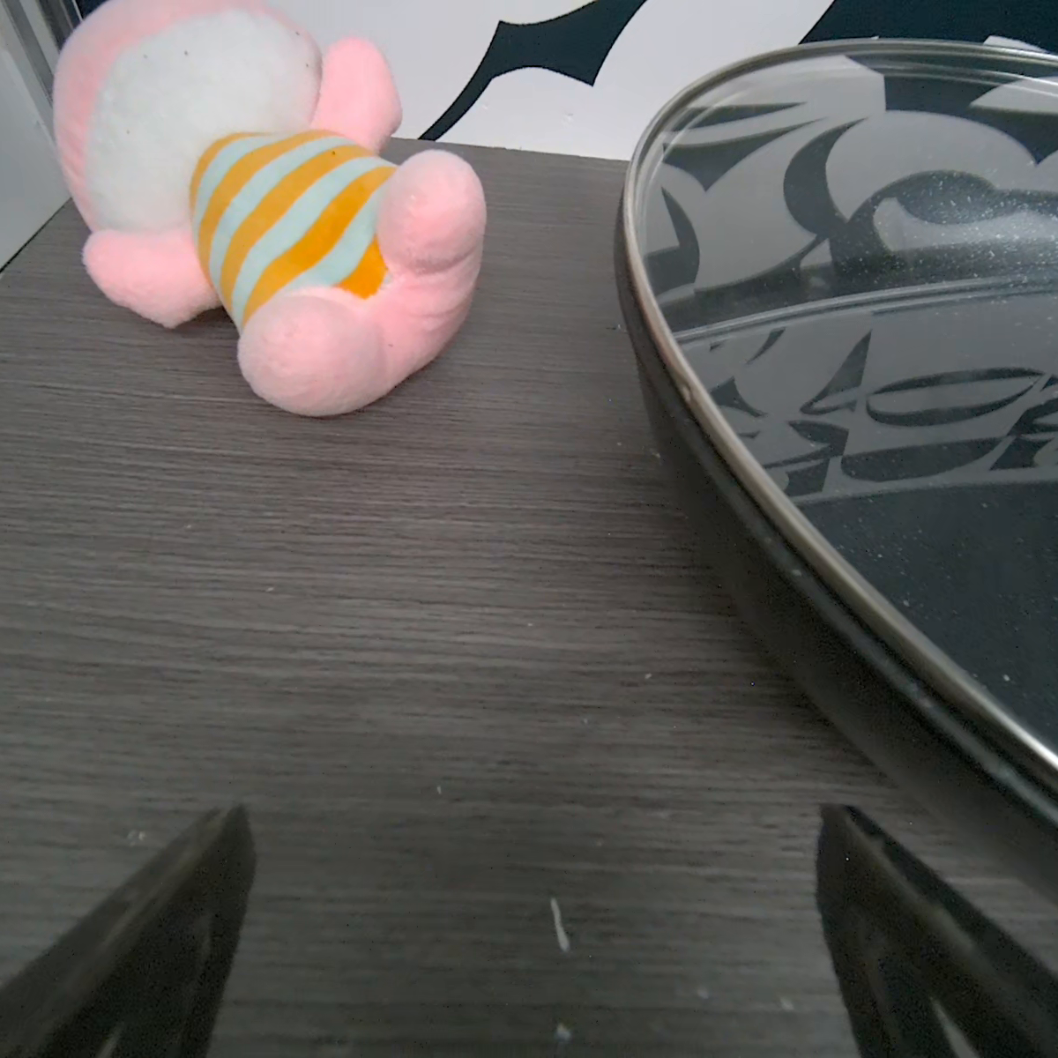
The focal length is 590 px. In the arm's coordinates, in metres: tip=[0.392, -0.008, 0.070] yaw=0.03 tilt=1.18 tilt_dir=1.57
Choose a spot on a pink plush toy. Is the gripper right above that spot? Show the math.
Pink plush toy: at (280, 229)
Spot straight below the gripper: (503, 906)
Error right in the image: about -0.077 m
Error up in the image: about 0.162 m
Image right, in the arm's axes = (cos(yaw), sin(yaw)) = (cos(0.03), sin(0.03)) = (1.000, 0.030)
Image up, in the arm's axes = (-sin(yaw), cos(yaw)) = (-0.030, 1.000)
Move = error right * image right + error up * image up = -0.077 * (1.000, 0.030) + 0.162 * (-0.030, 1.000) = (-0.082, 0.160) m
Target = tip + move = (0.392, -0.008) + (-0.082, 0.160) = (0.310, 0.152) m
Length of the move = sqrt((-0.082)^2 + 0.160^2) = 0.180 m
Lined up (within 0.02 m)? 0.180 >= 0.02, so no
